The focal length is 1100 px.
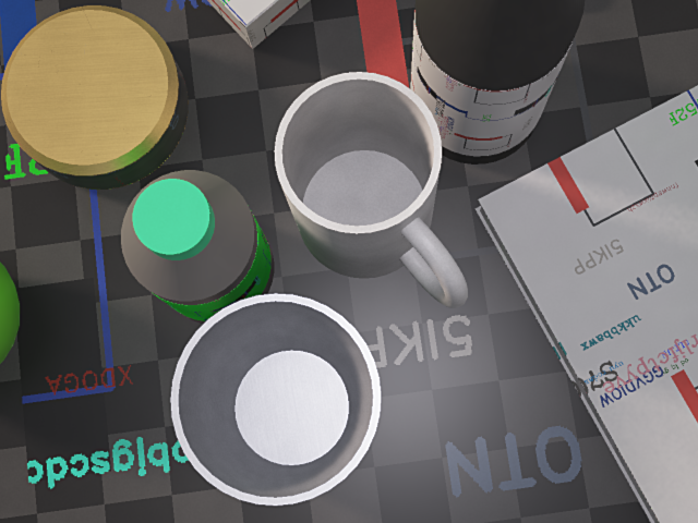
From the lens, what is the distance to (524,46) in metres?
0.409

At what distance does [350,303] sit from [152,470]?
123 millimetres

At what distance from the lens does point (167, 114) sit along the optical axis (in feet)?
1.705

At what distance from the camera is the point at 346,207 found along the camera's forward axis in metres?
0.538

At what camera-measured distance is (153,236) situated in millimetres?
425

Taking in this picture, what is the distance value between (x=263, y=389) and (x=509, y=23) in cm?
21.6

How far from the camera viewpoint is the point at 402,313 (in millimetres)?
531

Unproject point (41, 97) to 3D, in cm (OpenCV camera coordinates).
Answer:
(-14.5, -7.7, 52.1)

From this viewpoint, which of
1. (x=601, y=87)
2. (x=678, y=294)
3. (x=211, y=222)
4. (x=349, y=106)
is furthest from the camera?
(x=601, y=87)

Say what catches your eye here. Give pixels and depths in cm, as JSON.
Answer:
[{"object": "bottle", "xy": [195, 244], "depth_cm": 42.4}, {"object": "mug", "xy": [366, 178], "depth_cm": 54.0}, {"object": "can", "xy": [95, 97], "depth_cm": 52.0}, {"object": "cup", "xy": [275, 399], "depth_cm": 52.2}]

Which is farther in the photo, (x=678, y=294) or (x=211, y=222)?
(x=678, y=294)

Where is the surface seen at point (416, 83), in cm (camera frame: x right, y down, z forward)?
(3.0, -8.0, 49.4)

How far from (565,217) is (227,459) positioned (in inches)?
7.54

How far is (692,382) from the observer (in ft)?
1.642

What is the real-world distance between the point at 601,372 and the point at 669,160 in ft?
0.348

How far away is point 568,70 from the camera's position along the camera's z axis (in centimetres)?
55.1

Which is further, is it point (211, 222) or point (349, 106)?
point (349, 106)

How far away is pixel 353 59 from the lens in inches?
21.88
